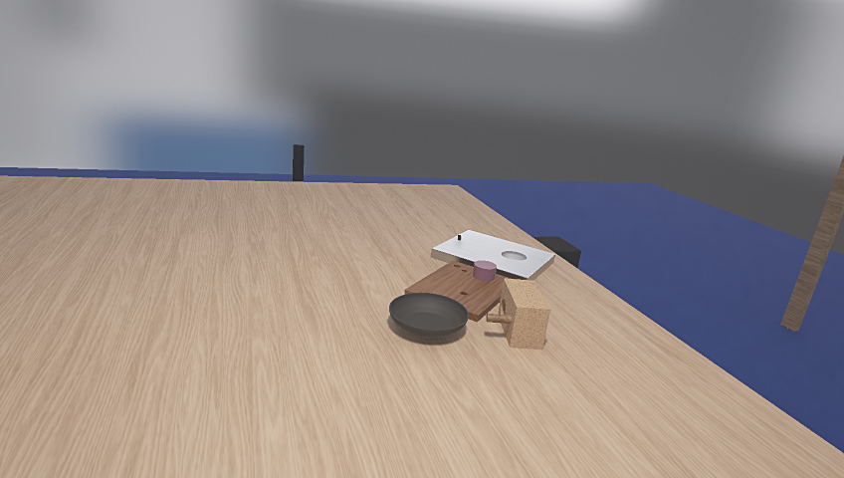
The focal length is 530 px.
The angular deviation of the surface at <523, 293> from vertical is 90°.
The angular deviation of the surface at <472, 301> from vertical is 90°.
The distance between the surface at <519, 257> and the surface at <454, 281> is 5.5 inches.
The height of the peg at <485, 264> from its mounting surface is 0.6 inches.
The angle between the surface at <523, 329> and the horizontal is 90°.
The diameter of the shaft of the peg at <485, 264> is 1.1 inches.
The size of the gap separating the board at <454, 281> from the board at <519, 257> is 0.2 inches.
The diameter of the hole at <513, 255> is 1.4 inches.
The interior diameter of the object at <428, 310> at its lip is 3.1 inches.
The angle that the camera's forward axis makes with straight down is 70°.
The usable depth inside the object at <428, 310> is 0.6 inches.
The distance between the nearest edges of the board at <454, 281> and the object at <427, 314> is 0.4 inches.
